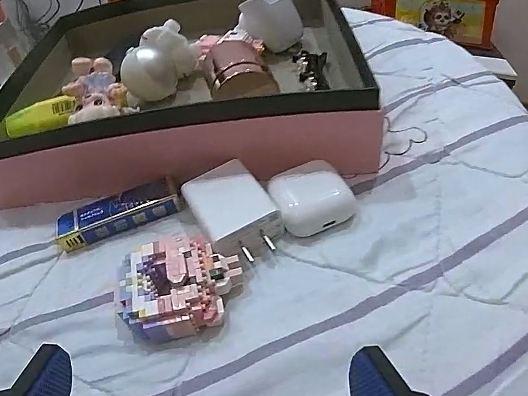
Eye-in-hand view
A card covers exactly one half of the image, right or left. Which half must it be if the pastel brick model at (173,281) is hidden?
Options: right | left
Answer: left
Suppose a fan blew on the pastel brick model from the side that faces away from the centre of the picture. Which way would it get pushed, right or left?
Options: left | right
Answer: right
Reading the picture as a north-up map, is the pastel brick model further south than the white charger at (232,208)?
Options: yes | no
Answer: yes
